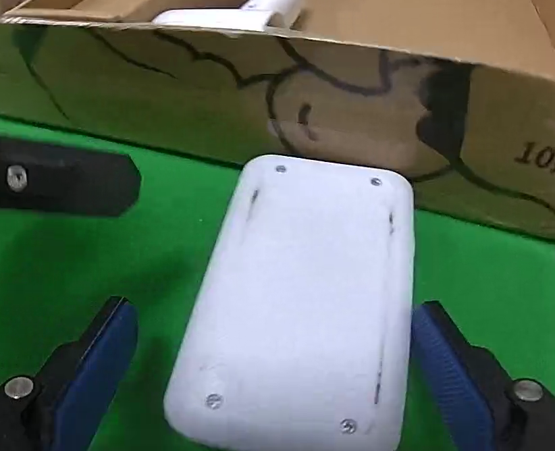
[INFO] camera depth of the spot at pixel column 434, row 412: 0.110 m
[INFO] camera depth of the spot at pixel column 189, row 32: 0.122 m
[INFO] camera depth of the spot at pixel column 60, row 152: 0.095 m
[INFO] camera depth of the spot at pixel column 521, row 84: 0.101 m
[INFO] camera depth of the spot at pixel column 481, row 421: 0.069 m
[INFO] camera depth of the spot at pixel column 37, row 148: 0.091 m
